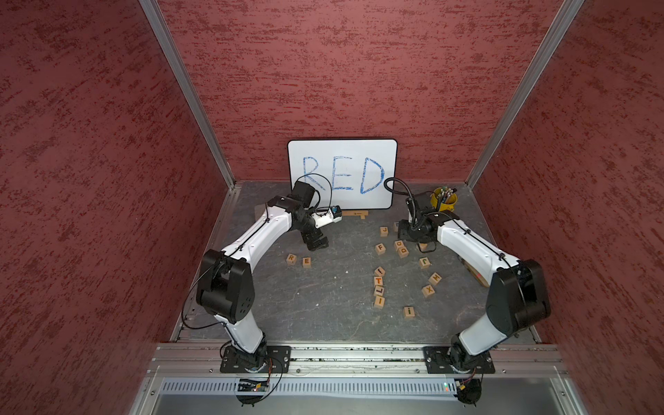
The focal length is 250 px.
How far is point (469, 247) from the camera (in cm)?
54.2
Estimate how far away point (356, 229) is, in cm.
106.6
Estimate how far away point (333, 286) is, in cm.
90.6
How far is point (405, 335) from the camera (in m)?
0.80
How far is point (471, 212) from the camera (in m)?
1.14
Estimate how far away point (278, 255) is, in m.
0.98
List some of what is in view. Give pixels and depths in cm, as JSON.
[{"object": "wooden block letter R", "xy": [291, 259], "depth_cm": 94.1}, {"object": "wooden block letter F", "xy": [380, 249], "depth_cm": 96.7}, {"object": "wooden block letter M", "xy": [435, 278], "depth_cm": 89.8}, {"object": "wooden block small i", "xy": [409, 311], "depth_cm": 82.3}, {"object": "wooden block letter C", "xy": [424, 263], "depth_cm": 93.2}, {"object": "wooden block letter X", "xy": [427, 291], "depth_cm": 86.7}]
